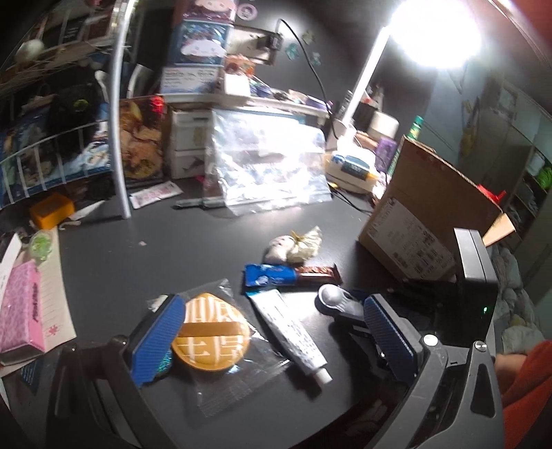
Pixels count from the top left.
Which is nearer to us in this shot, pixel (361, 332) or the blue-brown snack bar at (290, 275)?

Pixel (361, 332)

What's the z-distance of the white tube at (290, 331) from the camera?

Roughly 18.1 centimeters

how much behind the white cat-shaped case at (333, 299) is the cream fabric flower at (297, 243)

Roughly 3.5 centimeters

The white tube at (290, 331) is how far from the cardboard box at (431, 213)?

Roughly 21.4 centimeters

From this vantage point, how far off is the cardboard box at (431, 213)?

Roughly 20.8 centimeters

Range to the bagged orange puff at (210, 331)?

Roughly 15.8 centimeters

